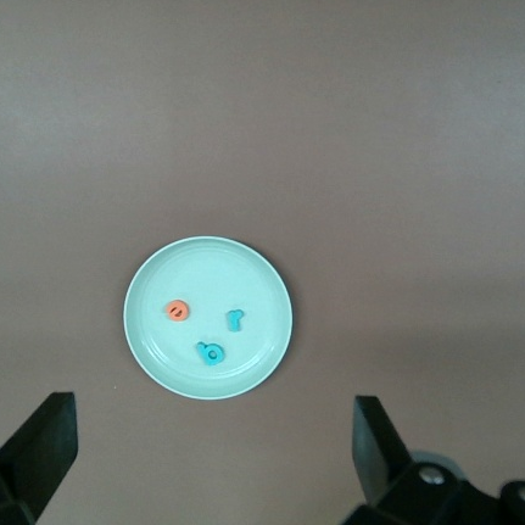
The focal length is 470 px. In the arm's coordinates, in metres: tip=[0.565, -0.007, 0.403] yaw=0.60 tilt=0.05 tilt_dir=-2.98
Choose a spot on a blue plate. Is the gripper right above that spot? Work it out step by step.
Blue plate: at (216, 353)
Spot straight below the gripper: (253, 255)
Gap right in the picture ≈ -0.048 m
Gap up in the picture ≈ -0.122 m
Picture right, in the arm's axes = (cos(yaw), sin(yaw)) = (cos(0.60), sin(0.60)) = (0.825, 0.565)
Picture up, in the arm's axes = (-sin(yaw), cos(yaw)) = (-0.565, 0.825)
Move = gap right * picture right + gap up * picture up = -0.048 * (0.825, 0.565) + (-0.122) * (-0.565, 0.825) = (0.029, -0.128) m
Target = tip + move = (0.565, -0.007) + (0.029, -0.128) = (0.594, -0.135) m
Length of the move = sqrt(0.029^2 + (-0.128)^2) = 0.131 m
Lined up (within 0.02 m)? 0.131 >= 0.02, so no
